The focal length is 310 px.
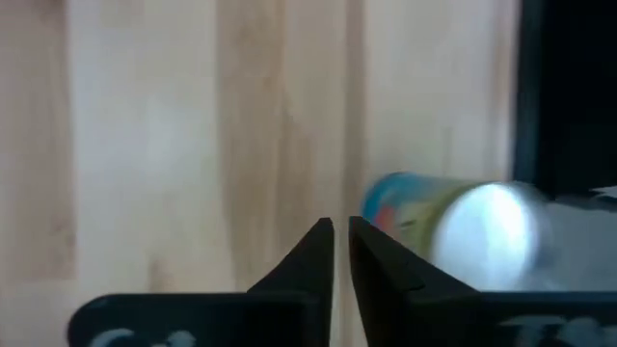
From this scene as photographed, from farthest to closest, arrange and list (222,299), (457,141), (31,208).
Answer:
(457,141)
(31,208)
(222,299)

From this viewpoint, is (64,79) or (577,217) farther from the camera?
(577,217)

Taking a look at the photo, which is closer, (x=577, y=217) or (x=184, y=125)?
(x=184, y=125)

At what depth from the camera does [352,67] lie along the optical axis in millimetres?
229

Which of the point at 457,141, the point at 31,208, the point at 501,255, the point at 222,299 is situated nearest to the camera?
the point at 222,299

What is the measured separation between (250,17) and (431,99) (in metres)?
0.147

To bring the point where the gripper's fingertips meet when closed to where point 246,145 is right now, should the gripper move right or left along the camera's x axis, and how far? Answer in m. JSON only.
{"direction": "left", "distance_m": 0.055}

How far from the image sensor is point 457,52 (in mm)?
245

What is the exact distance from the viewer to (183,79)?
0.678ft

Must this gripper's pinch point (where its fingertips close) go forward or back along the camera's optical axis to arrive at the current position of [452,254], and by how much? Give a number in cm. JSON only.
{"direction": "forward", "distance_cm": 3.6}

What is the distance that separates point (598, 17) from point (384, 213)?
26.3 centimetres

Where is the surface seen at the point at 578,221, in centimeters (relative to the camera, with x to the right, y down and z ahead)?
(23.1, 3.8, 26.6)

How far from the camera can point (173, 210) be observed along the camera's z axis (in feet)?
0.685

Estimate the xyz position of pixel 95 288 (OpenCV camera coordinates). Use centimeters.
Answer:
(-14.1, 7.3, 20.1)

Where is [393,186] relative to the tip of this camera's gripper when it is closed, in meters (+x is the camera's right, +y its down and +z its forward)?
(0.046, -0.012, 0.105)

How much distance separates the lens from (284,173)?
0.222 meters

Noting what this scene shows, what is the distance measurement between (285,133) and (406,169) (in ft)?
0.316

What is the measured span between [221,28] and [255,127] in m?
0.070

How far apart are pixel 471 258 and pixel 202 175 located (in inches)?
6.59

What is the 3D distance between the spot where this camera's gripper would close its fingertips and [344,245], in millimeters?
128

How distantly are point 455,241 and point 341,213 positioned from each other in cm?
9.7

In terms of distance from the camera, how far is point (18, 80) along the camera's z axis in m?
0.188

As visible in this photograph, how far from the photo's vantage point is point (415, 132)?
0.788ft

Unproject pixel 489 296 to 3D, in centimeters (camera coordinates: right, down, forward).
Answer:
(2.0, 1.4, 3.6)

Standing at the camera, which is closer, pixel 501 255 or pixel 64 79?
pixel 501 255

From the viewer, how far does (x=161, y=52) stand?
203 millimetres

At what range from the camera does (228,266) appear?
0.217 meters
